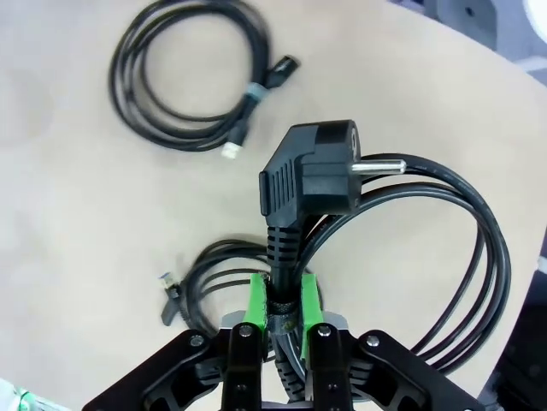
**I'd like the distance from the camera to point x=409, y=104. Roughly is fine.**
From the lens, point x=409, y=104 is about 28 cm away.

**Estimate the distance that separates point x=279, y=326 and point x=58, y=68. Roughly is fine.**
Straight-line distance, point x=279, y=326 to point x=58, y=68: 33 cm.

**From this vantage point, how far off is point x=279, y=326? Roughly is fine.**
The camera depth at point x=279, y=326 is 14 cm.

